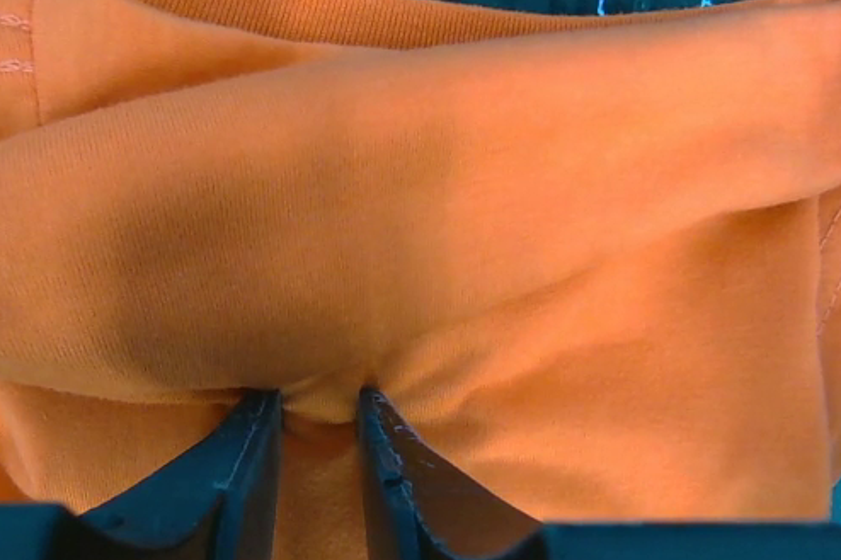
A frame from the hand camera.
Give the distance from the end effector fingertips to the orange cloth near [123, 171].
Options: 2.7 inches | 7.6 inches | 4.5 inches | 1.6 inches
2.7 inches
